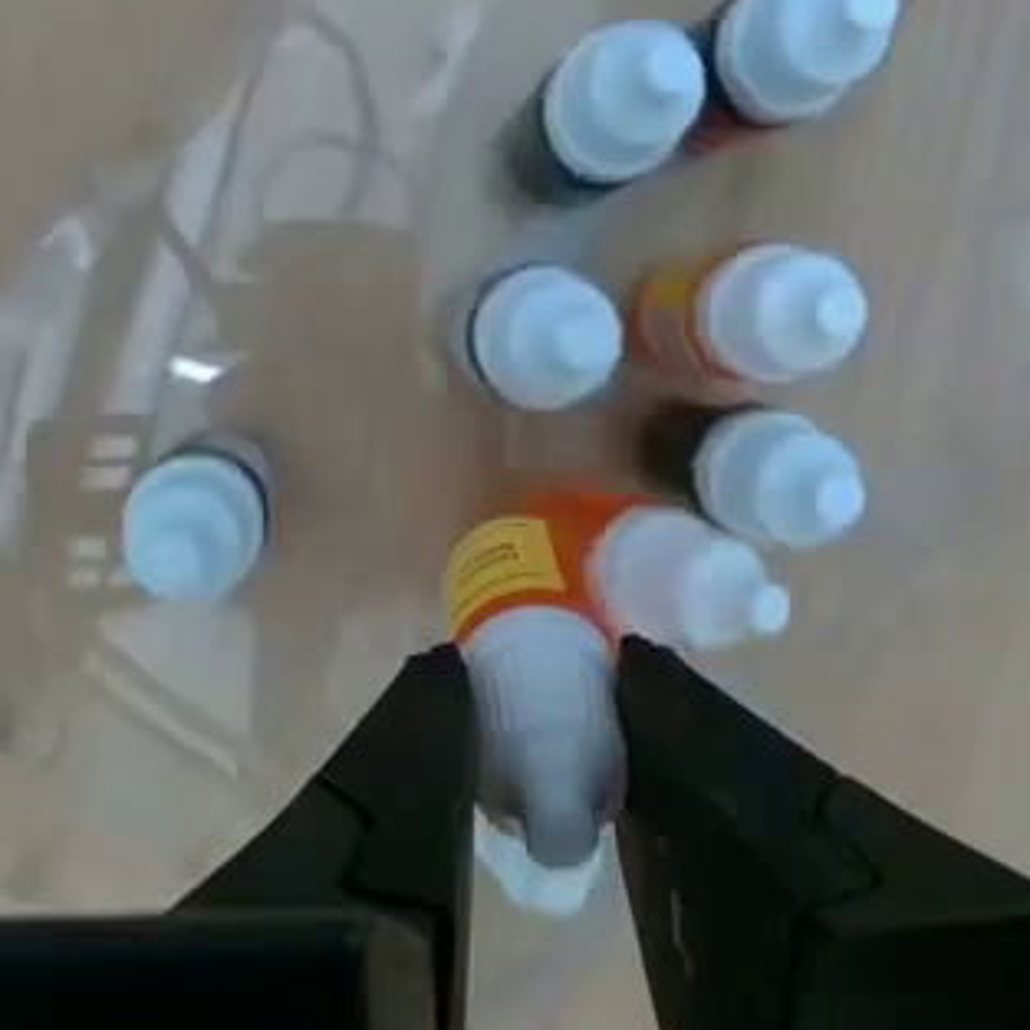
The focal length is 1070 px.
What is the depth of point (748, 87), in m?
0.135
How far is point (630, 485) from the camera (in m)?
0.174
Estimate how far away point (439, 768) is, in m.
0.077
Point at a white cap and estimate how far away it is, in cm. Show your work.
Position in the image: (630, 80)
Endpoints: (562, 161), (686, 37)
Size in pixels = sqrt((686 - 562)**2 + (161 - 37)**2) = 175 px
Physical size ~ 2.0 cm
Depth = focal length * physical size / size in pixels = 1070 * 2.0 / 175 = 12.2 cm
